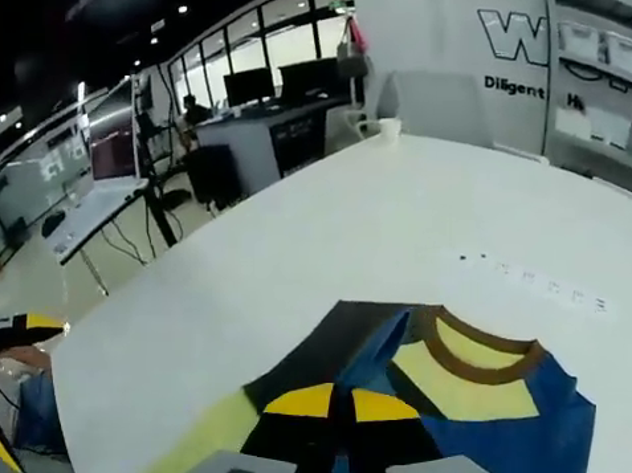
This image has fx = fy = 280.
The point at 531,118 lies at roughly 164 cm from the camera.
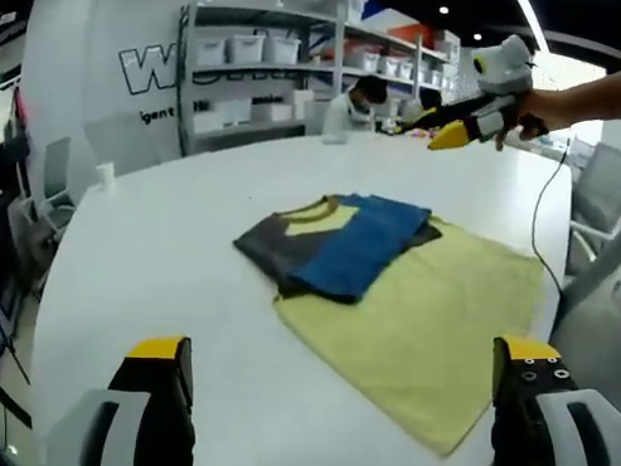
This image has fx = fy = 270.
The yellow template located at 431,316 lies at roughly 27 cm from the camera.
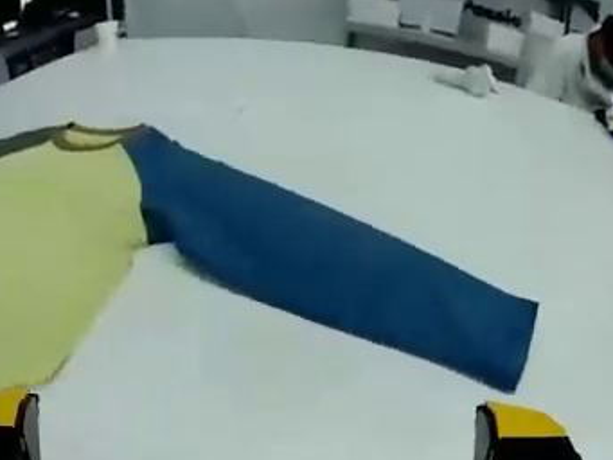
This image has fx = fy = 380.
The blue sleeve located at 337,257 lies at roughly 28 cm from the camera.
